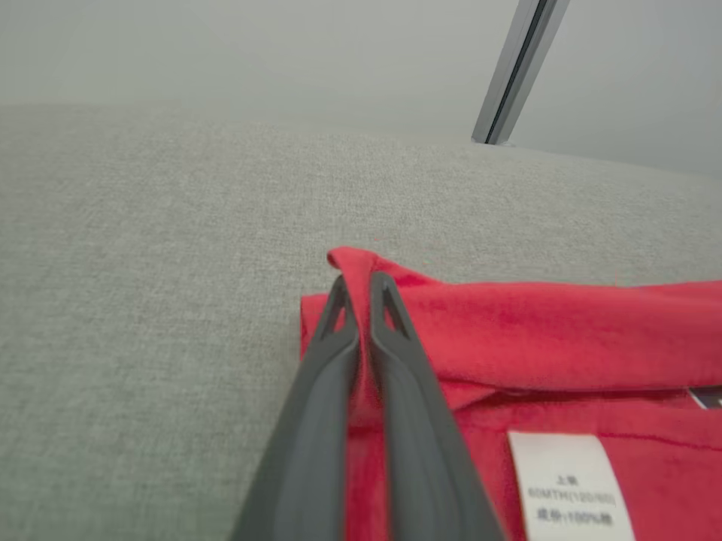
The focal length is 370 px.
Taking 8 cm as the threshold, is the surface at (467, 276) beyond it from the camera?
yep
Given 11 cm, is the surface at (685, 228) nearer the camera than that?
nope
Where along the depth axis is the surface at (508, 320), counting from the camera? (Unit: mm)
Around 134 mm.
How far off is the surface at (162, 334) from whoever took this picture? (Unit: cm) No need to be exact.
Around 14 cm.
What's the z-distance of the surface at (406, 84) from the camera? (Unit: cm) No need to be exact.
Close to 55 cm.
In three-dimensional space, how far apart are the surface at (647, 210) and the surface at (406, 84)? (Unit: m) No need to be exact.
0.40 m
